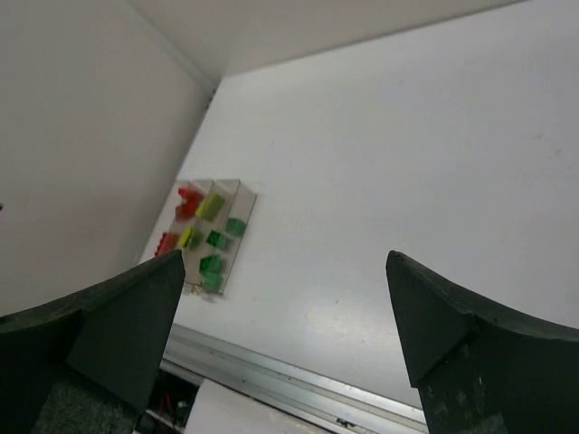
Query: Quick one: depth of the spot at pixel column 185, row 351? I need it in inches.
Result: 26.7
Query: Let me know the depth of the spot at pixel column 8, row 193. I need it in inches.
Result: 27.7
Query: depth from camera for the spot at pixel column 560, row 394
I need it in inches.
Result: 2.2
